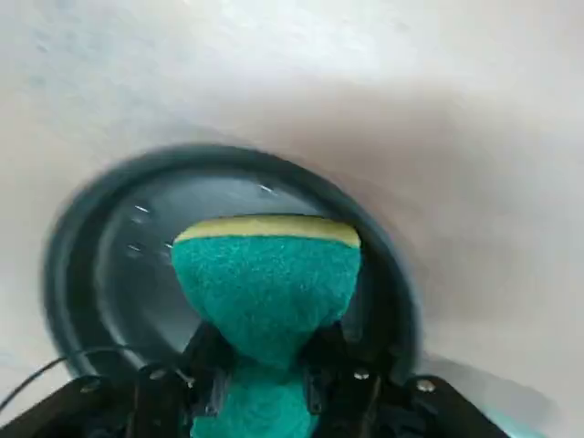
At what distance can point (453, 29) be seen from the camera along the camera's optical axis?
0.401 feet

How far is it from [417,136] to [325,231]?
5.2cm

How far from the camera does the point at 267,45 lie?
133 mm

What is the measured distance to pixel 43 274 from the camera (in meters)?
0.154

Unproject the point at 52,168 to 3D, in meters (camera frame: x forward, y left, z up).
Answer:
(0.165, 0.114, 0.026)

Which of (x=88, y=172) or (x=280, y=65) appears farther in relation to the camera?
(x=88, y=172)

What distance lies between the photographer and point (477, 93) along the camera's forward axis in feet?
0.420

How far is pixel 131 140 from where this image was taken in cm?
15.4

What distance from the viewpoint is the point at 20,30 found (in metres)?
0.145

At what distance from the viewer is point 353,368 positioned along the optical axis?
104mm

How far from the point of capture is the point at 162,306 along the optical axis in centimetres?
17.9

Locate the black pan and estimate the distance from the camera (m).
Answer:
(68, 259), 0.156 m

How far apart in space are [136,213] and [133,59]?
2.56 inches

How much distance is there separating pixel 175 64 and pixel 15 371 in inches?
8.38

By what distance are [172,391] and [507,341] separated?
14.7 cm

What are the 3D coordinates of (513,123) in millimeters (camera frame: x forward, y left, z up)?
(129, -81, 37)

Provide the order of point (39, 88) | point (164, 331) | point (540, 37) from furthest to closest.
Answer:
point (164, 331) > point (39, 88) > point (540, 37)

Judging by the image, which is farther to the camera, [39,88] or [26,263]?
[26,263]
